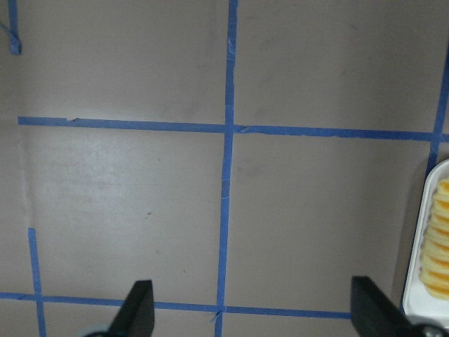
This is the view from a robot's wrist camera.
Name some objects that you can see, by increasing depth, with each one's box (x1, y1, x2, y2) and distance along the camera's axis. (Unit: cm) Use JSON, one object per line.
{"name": "yellow sliced food", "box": [422, 239, 449, 261], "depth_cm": 37.4}
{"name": "yellow sliced food", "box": [420, 254, 449, 275], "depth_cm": 37.7}
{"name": "white tray", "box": [403, 160, 449, 329], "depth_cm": 42.0}

